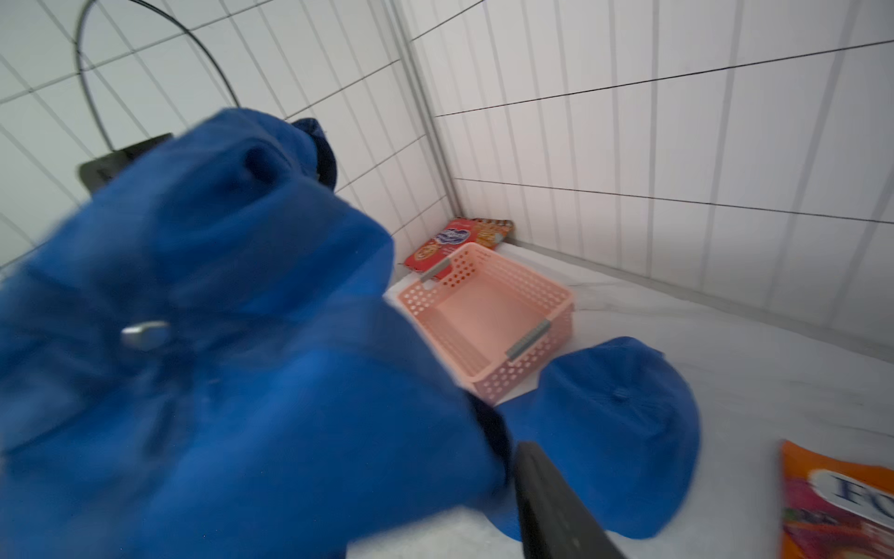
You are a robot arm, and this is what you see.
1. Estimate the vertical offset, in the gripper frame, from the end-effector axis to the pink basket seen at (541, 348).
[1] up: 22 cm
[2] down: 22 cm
2
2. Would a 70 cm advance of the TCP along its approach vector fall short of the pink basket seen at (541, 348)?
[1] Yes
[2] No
2
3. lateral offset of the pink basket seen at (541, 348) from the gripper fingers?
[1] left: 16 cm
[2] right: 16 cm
2
